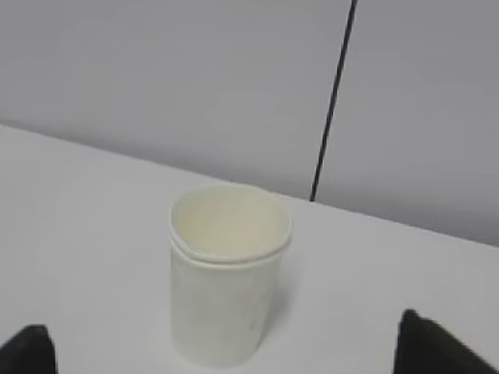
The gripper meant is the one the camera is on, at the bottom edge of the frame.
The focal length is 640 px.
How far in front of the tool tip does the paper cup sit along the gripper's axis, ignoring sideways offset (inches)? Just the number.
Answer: 9.9
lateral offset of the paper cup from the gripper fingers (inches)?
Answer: right by 0.2
